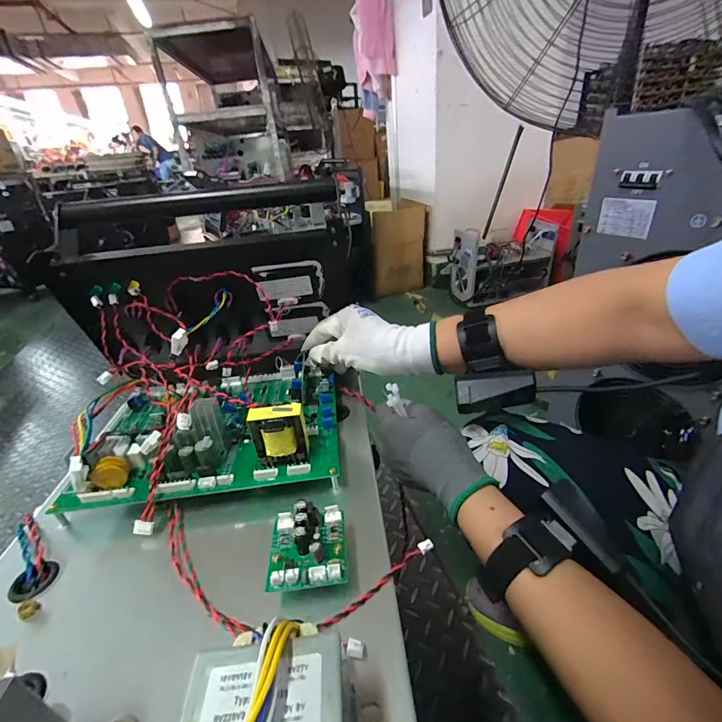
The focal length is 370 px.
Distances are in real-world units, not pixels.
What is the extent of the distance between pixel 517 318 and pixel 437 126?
6.020 ft

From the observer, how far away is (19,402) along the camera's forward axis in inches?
53.63

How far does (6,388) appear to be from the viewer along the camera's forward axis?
146.2 cm

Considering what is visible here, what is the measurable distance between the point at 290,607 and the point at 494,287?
1677 millimetres

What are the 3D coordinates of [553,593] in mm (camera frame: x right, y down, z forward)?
(124, 150, 241)

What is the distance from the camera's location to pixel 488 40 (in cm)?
84.6

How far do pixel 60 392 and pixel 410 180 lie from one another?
1.892 meters

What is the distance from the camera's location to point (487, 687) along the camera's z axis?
1.710 ft

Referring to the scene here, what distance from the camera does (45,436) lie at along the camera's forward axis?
1.153m

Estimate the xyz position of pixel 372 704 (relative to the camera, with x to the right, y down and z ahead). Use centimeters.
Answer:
(0.6, 18.2, 19.8)

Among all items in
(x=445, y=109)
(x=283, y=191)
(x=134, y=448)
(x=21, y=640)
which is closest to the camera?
(x=21, y=640)

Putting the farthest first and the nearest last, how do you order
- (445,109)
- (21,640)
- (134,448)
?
(445,109) → (134,448) → (21,640)

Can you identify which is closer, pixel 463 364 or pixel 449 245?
pixel 463 364

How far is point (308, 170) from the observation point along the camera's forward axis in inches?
84.53

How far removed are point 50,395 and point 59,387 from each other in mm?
53

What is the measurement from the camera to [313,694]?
0.520 ft

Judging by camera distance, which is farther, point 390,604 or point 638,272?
point 638,272

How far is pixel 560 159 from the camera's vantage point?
1.819 m

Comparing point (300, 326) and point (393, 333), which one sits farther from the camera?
point (300, 326)

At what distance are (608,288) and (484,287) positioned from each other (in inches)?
57.67

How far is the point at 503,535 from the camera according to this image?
0.906 ft

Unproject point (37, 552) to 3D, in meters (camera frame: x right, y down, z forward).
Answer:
(-0.254, 0.150, 0.295)

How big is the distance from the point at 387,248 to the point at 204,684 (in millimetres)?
1856
